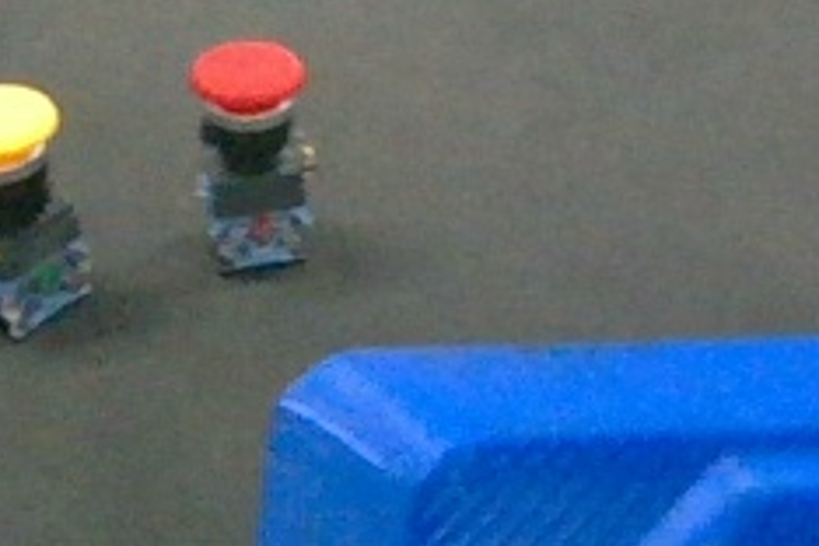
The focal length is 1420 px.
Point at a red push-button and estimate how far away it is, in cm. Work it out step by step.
Pixel: (246, 148)
Endpoints: (246, 39), (257, 274)
Apparent size = √((257 − 246)² + (274 − 39)²) = 235 px
Real size ≈ 8.6 cm
Distance = focal length × real size ÷ apparent size = 1420 × 8.6 ÷ 235 = 52.0 cm
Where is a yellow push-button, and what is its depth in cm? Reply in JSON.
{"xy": [1, 204], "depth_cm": 45.3}
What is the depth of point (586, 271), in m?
0.540
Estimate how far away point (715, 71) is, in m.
0.690
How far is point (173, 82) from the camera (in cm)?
63.3
